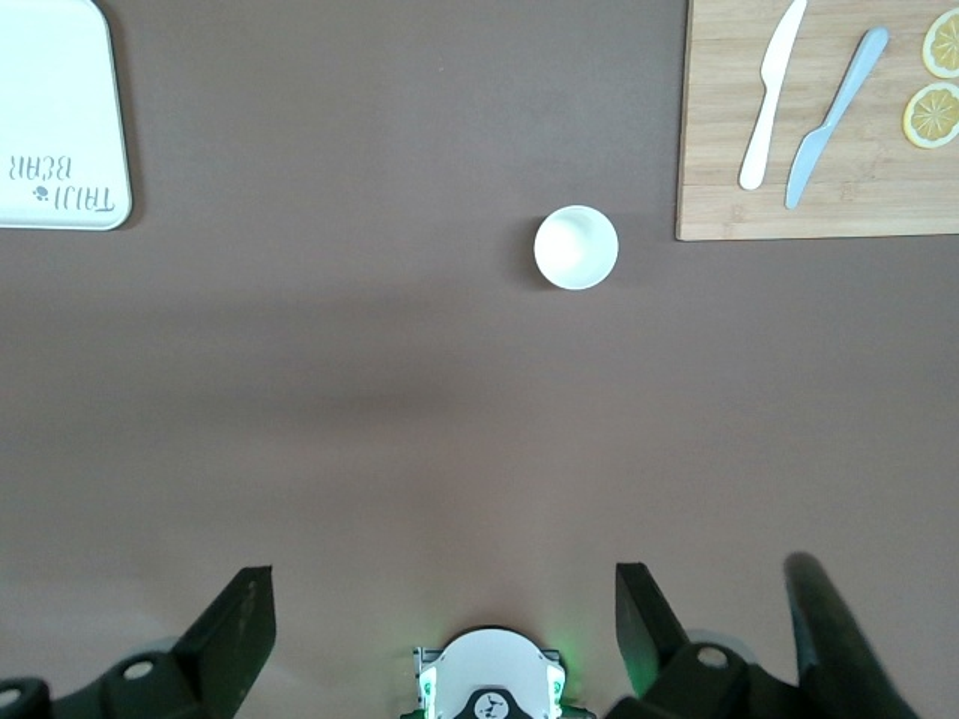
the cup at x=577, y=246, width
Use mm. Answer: Something like 78 millimetres.
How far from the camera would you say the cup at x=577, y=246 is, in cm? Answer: It's 56.3 centimetres away.
